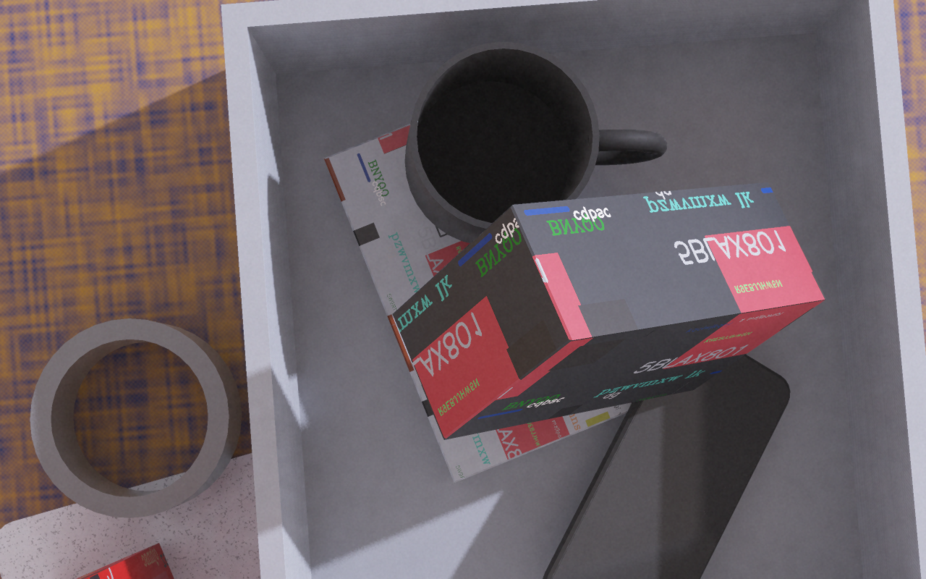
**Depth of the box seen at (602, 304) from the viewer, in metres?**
0.687

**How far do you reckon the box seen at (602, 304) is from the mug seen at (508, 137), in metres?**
0.182

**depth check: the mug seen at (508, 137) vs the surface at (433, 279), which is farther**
mug seen at (508, 137)

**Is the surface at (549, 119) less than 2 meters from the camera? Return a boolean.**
True

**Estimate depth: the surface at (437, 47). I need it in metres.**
0.856

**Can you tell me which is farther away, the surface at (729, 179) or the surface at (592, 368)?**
surface at (729, 179)

